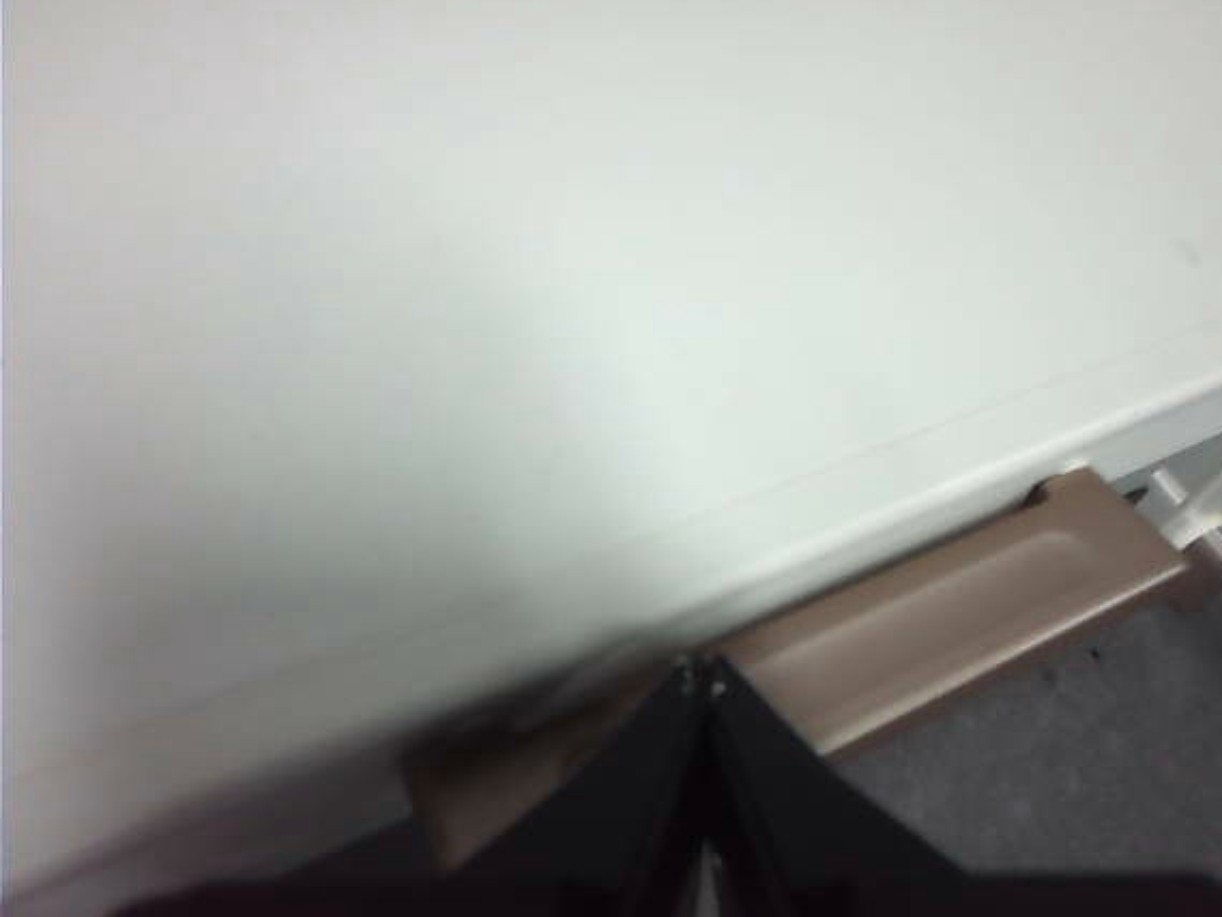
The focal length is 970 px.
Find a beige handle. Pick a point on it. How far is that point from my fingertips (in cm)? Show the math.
Where the fingertips would meet: at (711, 727), depth ~ 12.3 cm
Beige handle: at (946, 623), depth ~ 16.2 cm
Forward = object depth - fingertip depth = 16.2 - 12.3 = 3.9 cm
Right of the fingertips ~ 3.9 cm
Down from the fingertips ~ -0.8 cm
Distance = sqrt(forward**2 + right**2 + down**2) = sqrt(3.9**2 + 3.9**2 + (-0.8)**2) = 5.6 cm
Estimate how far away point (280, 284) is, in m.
0.168
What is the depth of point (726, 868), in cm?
10.5
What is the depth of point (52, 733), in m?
0.123
